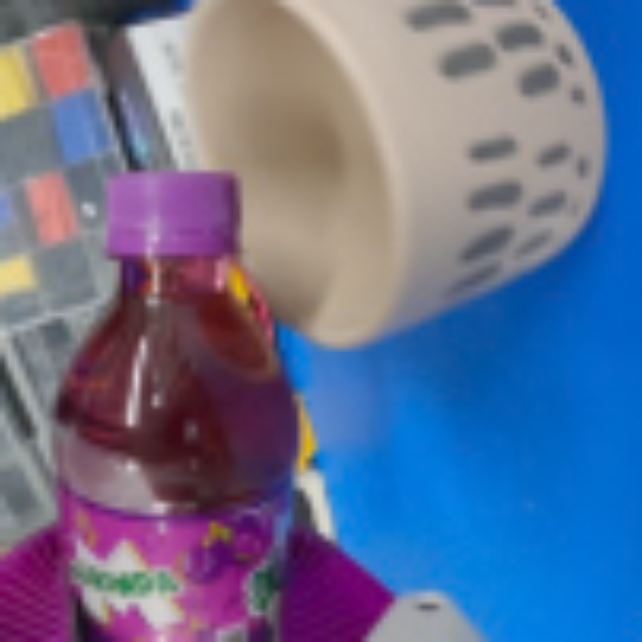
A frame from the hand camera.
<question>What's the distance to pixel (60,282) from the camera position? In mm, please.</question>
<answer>Roughly 348 mm.</answer>
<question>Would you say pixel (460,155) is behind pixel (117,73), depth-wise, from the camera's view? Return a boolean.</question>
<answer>false</answer>
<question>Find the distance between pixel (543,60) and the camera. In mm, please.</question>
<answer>Somewhere near 115 mm.</answer>
